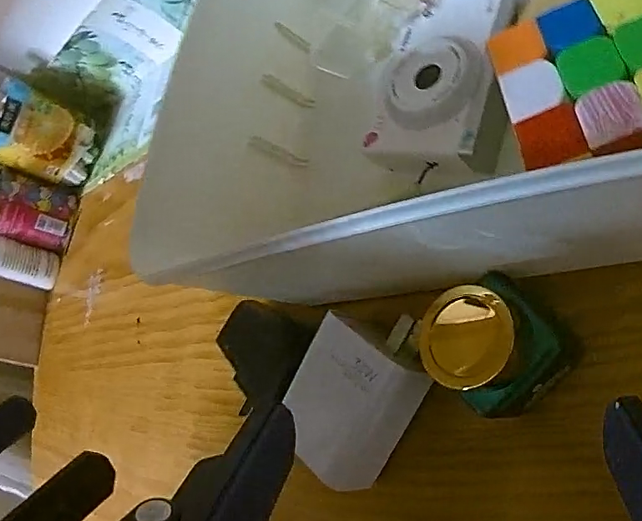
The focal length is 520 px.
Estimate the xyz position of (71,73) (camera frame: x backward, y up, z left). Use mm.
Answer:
(-498, 200, 287)

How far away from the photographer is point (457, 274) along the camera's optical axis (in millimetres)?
170

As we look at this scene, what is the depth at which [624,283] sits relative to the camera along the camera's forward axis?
151 mm

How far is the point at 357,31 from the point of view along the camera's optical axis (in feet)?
0.906

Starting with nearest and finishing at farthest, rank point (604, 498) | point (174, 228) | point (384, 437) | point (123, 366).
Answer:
1. point (604, 498)
2. point (384, 437)
3. point (174, 228)
4. point (123, 366)

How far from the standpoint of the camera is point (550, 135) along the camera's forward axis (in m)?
0.124

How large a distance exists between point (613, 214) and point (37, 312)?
0.614 meters

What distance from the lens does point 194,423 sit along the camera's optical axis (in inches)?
11.48

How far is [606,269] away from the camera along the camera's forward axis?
0.157m

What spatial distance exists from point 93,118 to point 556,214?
22.02 inches

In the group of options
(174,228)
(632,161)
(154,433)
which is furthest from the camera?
(154,433)

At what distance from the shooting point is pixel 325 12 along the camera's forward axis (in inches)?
11.70

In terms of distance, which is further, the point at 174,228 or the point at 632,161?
the point at 174,228

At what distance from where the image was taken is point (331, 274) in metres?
0.171

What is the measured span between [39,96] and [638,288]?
1.851 feet

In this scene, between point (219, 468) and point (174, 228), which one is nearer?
point (219, 468)

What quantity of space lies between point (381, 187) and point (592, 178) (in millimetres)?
149

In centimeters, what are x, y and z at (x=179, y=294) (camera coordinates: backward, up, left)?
(-33.4, -2.2, 9.5)

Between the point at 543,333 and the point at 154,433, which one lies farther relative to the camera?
the point at 154,433

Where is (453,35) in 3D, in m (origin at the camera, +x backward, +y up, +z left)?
(-0.201, 0.097, -0.053)

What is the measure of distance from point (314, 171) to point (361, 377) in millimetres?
122

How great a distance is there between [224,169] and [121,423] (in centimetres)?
23.1

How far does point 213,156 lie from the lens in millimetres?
233
